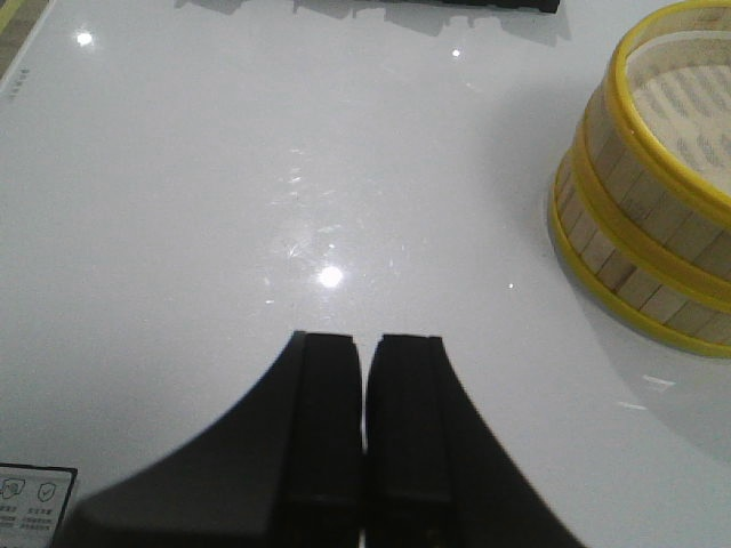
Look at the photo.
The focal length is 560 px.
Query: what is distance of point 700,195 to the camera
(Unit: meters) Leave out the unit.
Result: 0.302
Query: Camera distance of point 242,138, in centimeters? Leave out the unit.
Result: 47.7
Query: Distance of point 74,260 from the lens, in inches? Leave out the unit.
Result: 15.9
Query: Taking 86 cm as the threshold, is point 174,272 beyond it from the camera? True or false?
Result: false
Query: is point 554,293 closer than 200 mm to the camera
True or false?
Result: false
